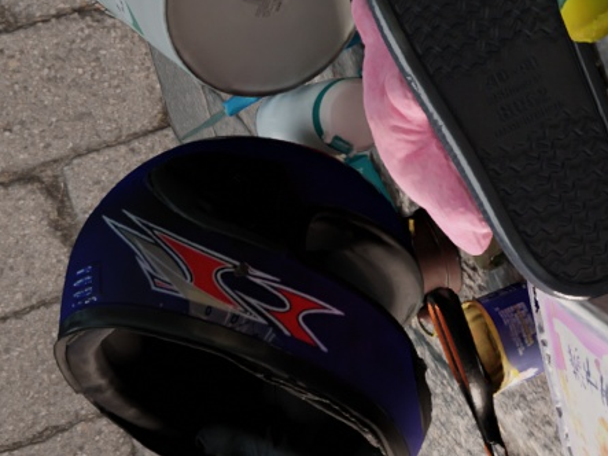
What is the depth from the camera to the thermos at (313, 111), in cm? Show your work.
Opposite edges: (254, 118), (366, 117)
Physical size parallel to the image plane ~ 9.8 cm
Size in pixels = sqrt((366 - 254)**2 + (118 - 117)**2) = 112 px
Focal length ~ 1260 px
Depth = focal length * physical size / size in pixels = 1260 * 9.8 / 112 = 110.2 cm
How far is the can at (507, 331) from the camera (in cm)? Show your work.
Opposite edges: (495, 290), (524, 381)
Physical size parallel to the image plane ~ 7.3 cm
Size in pixels = sqrt((524 - 495)**2 + (381 - 290)**2) = 96 px
Depth = focal length * physical size / size in pixels = 1260 * 7.3 / 96 = 95.8 cm
